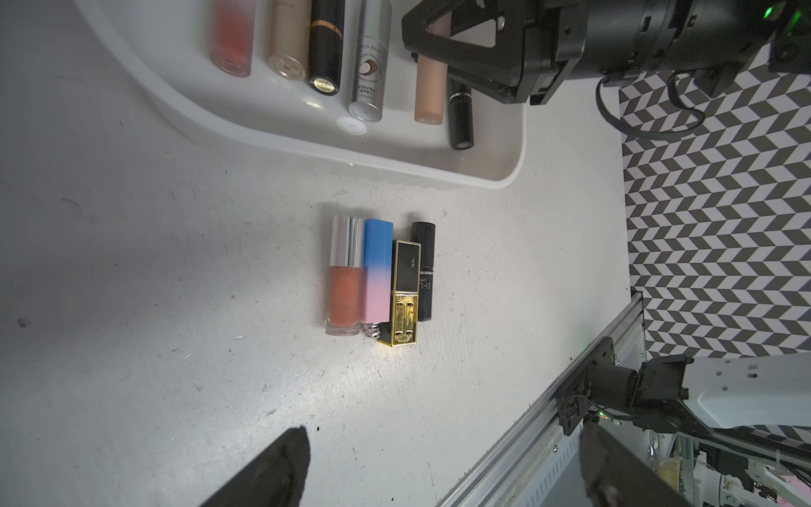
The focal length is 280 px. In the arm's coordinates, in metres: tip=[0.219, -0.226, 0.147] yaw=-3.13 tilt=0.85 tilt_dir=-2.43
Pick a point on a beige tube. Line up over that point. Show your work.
Beige tube: at (283, 43)
Going straight down, the gripper lands at: (303, 355)
Error right in the picture ≈ -0.022 m
Error up in the picture ≈ 0.183 m
Picture right, in the arm's axes = (cos(yaw), sin(yaw)) = (cos(-3.13), sin(-3.13)) = (-1.000, -0.012)
Picture up, in the arm's axes = (-sin(yaw), cos(yaw)) = (0.012, -1.000)
Move = error right · picture right + error up · picture up = -0.022 · (-1.000, -0.012) + 0.183 · (0.012, -1.000) = (0.024, -0.183) m
Goal = tip + move = (0.219, -0.226) + (0.024, -0.183) = (0.243, -0.409) m
Length of the move = √(0.024² + (-0.183)²) = 0.185 m
Already lined up (within 0.02 m)? 0.185 ≥ 0.02, so no
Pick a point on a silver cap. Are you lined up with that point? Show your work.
Silver cap: at (347, 226)
Going straight down, the gripper lands at: (303, 355)
Error right in the picture ≈ 0.022 m
Error up in the picture ≈ 0.084 m
Picture right, in the arm's axes = (cos(yaw), sin(yaw)) = (cos(-3.13), sin(-3.13)) = (-1.000, -0.012)
Picture up, in the arm's axes = (-sin(yaw), cos(yaw)) = (0.012, -1.000)
Move = error right · picture right + error up · picture up = 0.022 · (-1.000, -0.012) + 0.084 · (0.012, -1.000) = (-0.021, -0.084) m
Goal = tip + move = (0.219, -0.226) + (-0.021, -0.084) = (0.198, -0.310) m
Length of the move = √((-0.021)² + (-0.084)²) = 0.087 m
Lined up (within 0.02 m)? 0.087 ≥ 0.02, so no
